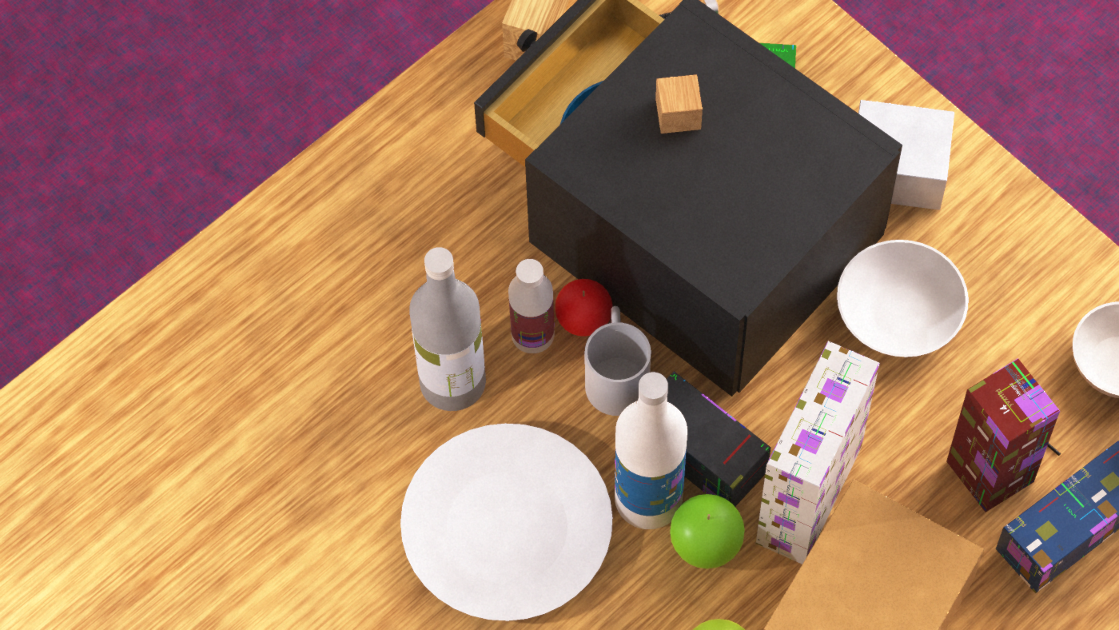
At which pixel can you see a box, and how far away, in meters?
(816,452), 2.839 meters

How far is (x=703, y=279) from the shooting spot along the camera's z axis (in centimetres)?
296.2

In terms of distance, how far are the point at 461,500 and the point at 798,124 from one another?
0.564 metres

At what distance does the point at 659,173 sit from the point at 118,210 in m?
1.507

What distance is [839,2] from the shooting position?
4.448 meters

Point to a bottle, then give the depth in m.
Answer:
[447,336], 2.942 m

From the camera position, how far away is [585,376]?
3.087 m

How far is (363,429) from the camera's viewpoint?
3104 mm

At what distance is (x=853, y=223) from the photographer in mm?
3057

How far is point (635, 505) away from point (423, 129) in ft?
1.881

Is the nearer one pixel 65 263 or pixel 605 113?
pixel 605 113

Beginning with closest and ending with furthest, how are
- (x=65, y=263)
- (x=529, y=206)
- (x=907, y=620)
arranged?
(x=907, y=620)
(x=529, y=206)
(x=65, y=263)

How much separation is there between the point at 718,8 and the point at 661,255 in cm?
47.0

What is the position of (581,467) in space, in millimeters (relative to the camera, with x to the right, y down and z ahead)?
(25, 170, 3059)

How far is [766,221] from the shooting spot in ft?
9.820

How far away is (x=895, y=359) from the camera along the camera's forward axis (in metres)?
3.134

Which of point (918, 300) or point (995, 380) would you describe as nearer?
point (995, 380)

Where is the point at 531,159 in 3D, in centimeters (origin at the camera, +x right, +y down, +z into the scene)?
(-3.1, -17.2, 303.1)

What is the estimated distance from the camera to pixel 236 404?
3.120 meters
